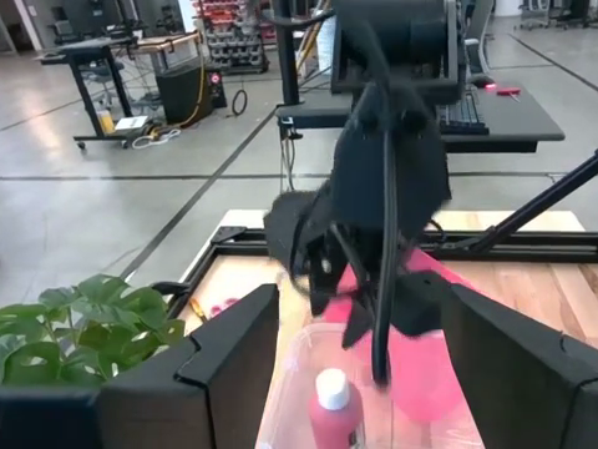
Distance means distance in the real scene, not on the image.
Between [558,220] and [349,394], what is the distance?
2.189 feet

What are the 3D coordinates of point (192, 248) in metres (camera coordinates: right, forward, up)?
(-0.641, 2.493, -0.148)

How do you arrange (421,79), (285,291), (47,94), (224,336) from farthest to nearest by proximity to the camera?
(47,94)
(285,291)
(421,79)
(224,336)

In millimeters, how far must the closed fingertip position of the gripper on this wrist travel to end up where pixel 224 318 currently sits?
41

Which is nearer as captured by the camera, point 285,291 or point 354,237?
point 354,237

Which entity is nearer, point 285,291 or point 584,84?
point 285,291

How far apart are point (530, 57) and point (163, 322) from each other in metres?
6.222

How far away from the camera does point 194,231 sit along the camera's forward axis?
8.755 feet

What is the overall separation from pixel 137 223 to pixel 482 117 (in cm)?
242.1

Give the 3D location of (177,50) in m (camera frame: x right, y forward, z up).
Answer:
(-1.573, 5.365, 2.264)

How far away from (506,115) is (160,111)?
4.520 meters

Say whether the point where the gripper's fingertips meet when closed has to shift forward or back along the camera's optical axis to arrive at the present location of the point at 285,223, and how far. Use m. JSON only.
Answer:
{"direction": "forward", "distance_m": 0.164}

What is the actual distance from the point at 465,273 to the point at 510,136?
0.554 m

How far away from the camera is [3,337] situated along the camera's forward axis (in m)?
0.371

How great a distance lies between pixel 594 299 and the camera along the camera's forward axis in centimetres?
59.6

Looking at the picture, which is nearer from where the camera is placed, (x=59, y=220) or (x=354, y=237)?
(x=354, y=237)

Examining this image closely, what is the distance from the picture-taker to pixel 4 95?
6124mm

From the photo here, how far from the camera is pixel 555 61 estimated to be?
508.3 centimetres

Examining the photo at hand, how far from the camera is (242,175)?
3363mm

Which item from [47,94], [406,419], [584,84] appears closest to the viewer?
[406,419]

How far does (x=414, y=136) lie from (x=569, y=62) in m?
6.261

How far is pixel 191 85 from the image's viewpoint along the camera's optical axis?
4821 millimetres

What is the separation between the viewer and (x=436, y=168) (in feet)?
0.683

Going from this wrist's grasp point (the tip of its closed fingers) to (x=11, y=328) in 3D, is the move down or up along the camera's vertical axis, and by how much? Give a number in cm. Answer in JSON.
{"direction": "down", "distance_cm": 7.5}

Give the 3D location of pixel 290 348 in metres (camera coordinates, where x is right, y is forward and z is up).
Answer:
(-0.008, 0.414, -0.127)

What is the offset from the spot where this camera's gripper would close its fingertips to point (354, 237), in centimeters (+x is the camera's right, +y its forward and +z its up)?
(2.1, 16.4, 1.1)

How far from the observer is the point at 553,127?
3.444 feet
